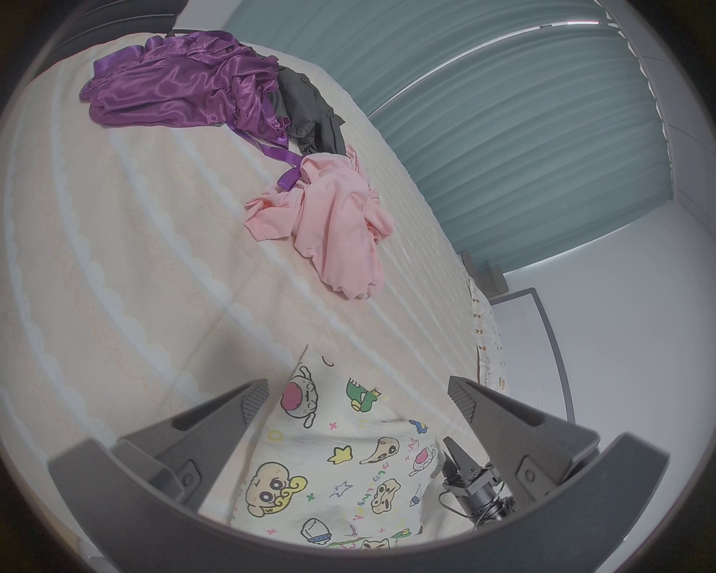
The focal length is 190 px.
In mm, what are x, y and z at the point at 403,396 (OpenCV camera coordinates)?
(80, 187, 298)

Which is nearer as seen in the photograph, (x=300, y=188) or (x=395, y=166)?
(x=300, y=188)

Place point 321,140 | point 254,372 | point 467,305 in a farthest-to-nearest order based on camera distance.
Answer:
1. point 467,305
2. point 321,140
3. point 254,372

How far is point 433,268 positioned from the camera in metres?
0.660

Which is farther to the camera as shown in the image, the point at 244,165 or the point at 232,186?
the point at 244,165

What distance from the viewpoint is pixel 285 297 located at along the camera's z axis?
20.6cm

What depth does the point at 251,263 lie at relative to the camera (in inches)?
7.36

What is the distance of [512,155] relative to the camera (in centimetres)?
89.9

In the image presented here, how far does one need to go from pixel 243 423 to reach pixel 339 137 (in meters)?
0.424

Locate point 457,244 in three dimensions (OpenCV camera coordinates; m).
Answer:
(0.851, -0.354, 1.505)

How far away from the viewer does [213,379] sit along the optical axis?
0.416 feet

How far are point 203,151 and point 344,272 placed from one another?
0.237m

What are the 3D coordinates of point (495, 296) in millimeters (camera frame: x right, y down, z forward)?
(1125, 77, 1364)

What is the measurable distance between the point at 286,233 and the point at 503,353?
4.578 ft

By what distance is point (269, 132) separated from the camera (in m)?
0.241

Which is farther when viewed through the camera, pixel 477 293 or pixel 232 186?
pixel 477 293

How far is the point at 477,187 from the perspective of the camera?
1.139 m

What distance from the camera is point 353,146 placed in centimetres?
51.3

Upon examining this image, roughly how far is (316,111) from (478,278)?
68.50 inches

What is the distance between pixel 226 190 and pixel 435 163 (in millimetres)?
1378

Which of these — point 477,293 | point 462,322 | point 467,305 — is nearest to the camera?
point 462,322

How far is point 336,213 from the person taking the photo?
8.40 inches

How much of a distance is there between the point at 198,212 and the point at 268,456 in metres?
0.230
